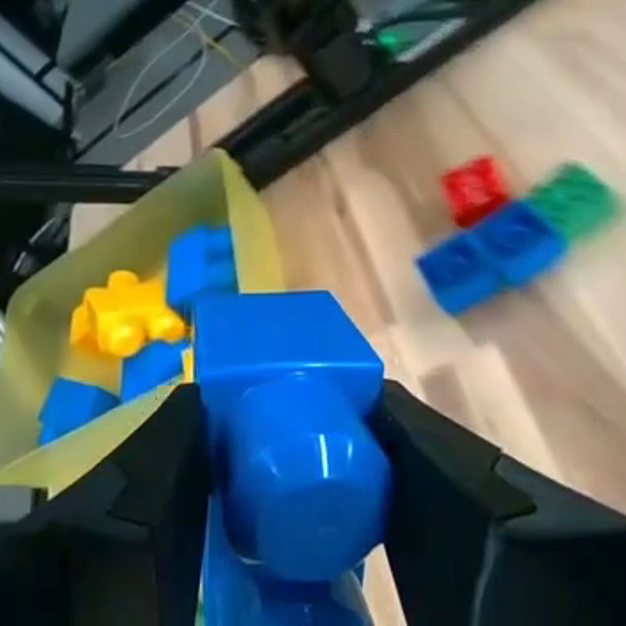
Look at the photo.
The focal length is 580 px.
- From the camera's view, would pushing the large blue block located at (462, 280) on its right side make it slide toward the green brick located at (572, 198)?
A: no
B: yes
- A
- Measuring how far the big blue brick located at (202, 260) is from the green brick located at (572, 198), with the tape's end hooked on the green brick located at (572, 198), which way does the tape run across the photo: right or left?
A: left
B: right
- A
- In the image, which direction should the large blue block located at (462, 280) be nudged to increase its distance from the big blue brick located at (202, 260), left or right?
A: left
B: right
- B
